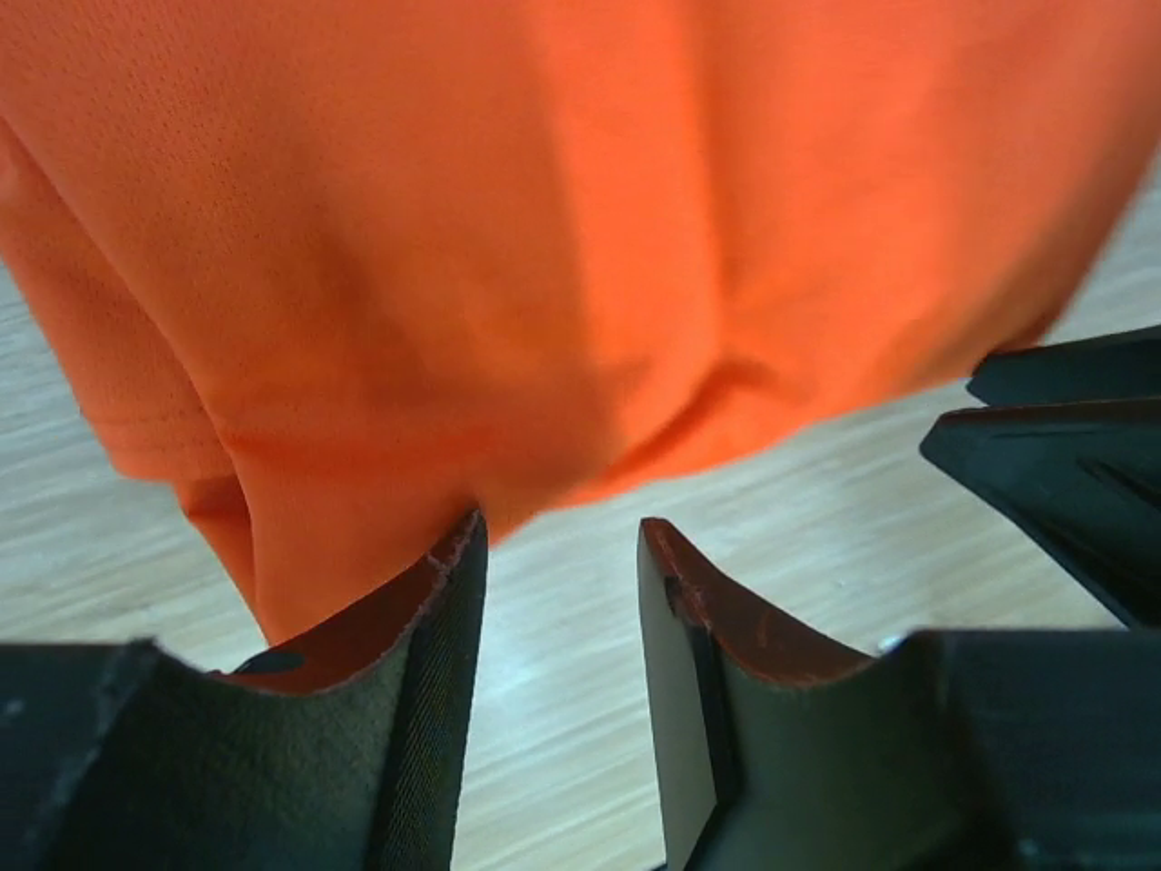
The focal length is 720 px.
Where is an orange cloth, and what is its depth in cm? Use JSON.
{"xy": [369, 267], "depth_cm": 13.4}
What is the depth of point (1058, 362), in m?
0.180
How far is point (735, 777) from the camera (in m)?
0.066
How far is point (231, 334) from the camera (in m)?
0.129
